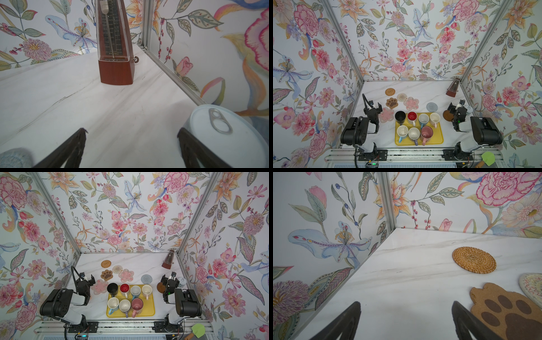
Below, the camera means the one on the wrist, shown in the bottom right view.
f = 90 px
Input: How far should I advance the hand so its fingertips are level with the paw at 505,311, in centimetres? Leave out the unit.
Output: 4.1
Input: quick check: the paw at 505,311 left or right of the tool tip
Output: right
